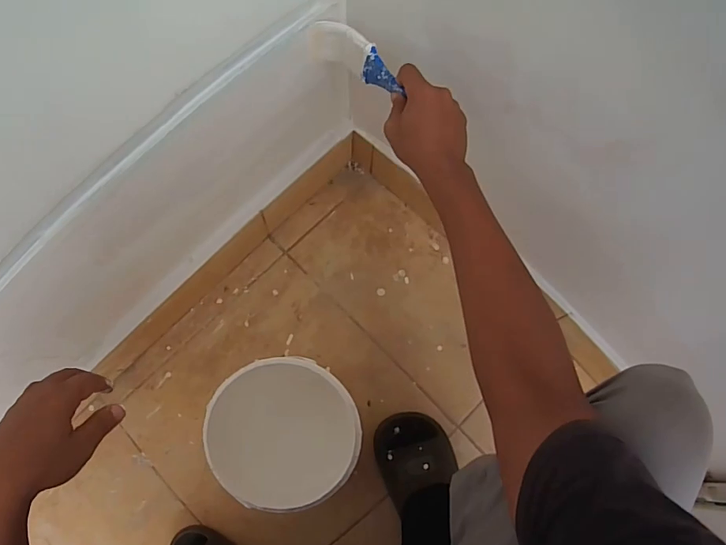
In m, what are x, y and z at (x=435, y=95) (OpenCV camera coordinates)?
(0.077, -0.172, 0.456)

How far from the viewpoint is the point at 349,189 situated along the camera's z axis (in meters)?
0.838

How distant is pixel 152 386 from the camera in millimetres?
727

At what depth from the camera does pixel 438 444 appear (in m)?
0.686

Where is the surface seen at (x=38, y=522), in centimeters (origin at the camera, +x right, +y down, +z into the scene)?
(-54.1, 45.1, 62.8)

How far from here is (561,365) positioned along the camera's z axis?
0.373 metres

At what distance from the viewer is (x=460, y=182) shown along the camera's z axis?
1.474ft

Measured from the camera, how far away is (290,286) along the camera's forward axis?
78.5 cm

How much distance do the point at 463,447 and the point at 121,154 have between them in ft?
2.070

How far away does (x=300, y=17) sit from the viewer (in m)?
0.495

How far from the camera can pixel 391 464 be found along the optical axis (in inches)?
26.61

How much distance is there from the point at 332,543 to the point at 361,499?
0.294 ft

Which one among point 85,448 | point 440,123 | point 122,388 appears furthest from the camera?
point 122,388

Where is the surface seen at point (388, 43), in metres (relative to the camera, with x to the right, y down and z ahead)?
(0.038, -0.254, 0.503)

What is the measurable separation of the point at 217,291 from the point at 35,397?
0.486 m

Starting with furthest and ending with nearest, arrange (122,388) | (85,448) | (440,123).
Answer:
(122,388), (440,123), (85,448)

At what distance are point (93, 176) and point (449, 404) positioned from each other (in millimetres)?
601

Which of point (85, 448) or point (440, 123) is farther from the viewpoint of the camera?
point (440, 123)

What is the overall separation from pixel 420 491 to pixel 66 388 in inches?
19.58

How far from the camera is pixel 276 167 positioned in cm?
66.2

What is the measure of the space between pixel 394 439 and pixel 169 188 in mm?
471

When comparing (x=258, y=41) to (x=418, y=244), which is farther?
(x=418, y=244)
